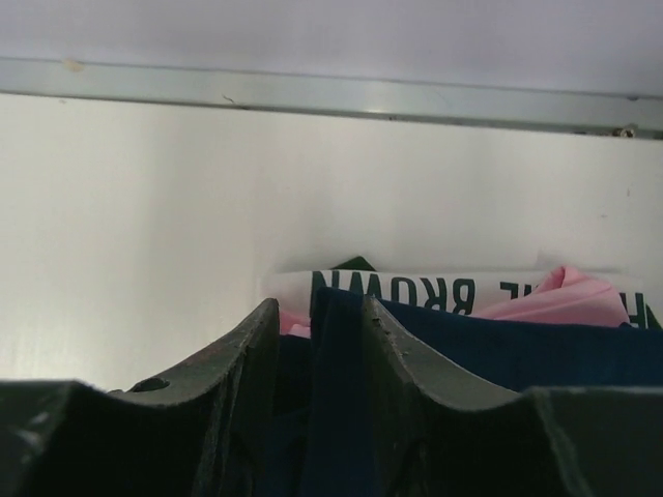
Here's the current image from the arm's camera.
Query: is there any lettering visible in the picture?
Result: yes, there is
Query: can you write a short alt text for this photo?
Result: a dark gripper reaches over a pile of folded fabric on a pale surface.
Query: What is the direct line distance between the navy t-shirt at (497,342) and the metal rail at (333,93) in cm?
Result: 16.9 cm
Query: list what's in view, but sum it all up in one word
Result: fabrics
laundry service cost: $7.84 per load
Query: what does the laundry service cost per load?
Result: $7.84 per load
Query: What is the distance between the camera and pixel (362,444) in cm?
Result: 17.4 cm
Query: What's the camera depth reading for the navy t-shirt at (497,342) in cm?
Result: 19.6 cm
